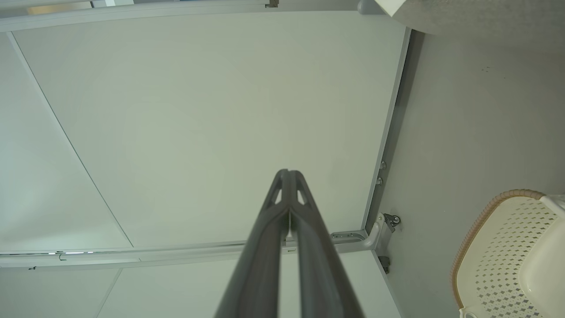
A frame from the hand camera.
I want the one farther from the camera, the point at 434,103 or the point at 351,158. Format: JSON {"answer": "point at 351,158"}
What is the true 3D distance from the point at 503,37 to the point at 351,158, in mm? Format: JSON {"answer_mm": 701}
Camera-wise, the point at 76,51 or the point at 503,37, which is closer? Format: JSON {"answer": "point at 503,37"}
